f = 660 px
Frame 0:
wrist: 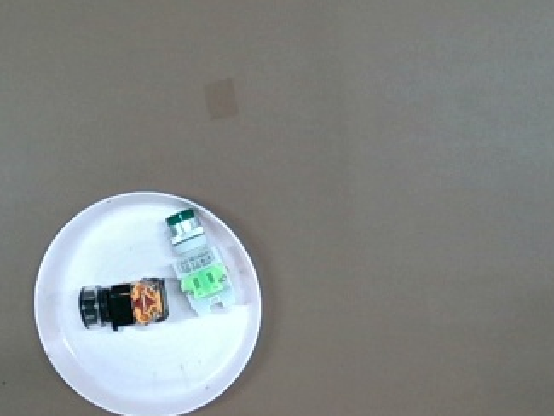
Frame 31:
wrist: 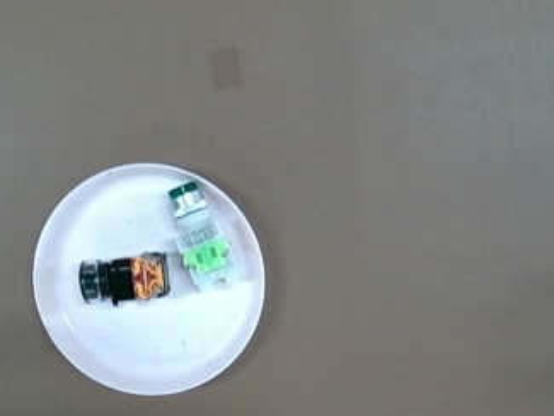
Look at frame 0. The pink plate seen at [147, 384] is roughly 19 centimeters across.
